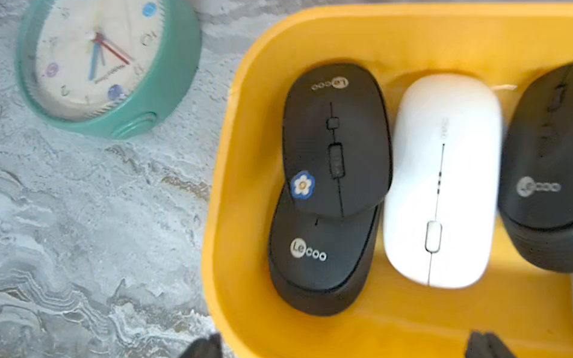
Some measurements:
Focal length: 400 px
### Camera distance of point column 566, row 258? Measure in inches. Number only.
6.6

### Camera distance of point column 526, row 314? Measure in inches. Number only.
8.1

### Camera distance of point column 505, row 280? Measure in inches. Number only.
8.3

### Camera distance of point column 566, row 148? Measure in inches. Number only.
6.5

